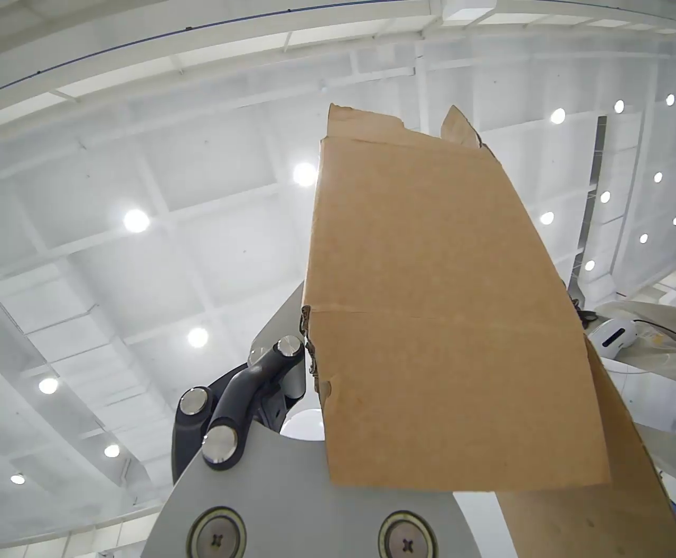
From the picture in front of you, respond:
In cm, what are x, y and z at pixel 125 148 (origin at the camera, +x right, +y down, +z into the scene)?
(-262.6, -167.1, 329.3)

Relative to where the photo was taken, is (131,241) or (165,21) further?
(131,241)

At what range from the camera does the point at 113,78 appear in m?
2.708

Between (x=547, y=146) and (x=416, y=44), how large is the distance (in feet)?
7.578

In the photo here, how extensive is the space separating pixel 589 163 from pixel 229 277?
5960 millimetres

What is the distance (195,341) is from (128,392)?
1.467 meters

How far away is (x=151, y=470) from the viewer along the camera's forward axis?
5135 mm

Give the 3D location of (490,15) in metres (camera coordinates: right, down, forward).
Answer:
(1.819, -2.771, 2.378)

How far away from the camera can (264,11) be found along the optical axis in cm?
255.4

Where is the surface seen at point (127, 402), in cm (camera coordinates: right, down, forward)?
(-351.9, 234.6, 448.5)

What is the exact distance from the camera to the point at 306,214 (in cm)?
411.6

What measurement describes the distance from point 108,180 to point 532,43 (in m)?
5.967

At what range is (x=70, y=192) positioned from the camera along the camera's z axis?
3364 mm

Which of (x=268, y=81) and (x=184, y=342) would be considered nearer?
(x=268, y=81)

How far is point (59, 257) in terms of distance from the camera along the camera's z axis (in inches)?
140.22

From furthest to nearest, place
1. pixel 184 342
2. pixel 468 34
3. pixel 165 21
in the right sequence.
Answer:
1. pixel 184 342
2. pixel 468 34
3. pixel 165 21

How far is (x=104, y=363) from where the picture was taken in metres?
4.164

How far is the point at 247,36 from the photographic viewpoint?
2.634 metres

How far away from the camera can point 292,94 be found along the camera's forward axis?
3.411 metres

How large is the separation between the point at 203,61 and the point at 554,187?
5.096m

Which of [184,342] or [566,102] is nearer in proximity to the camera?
[566,102]

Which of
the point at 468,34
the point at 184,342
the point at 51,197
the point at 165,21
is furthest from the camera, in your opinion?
the point at 184,342

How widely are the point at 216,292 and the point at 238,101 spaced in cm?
292.1
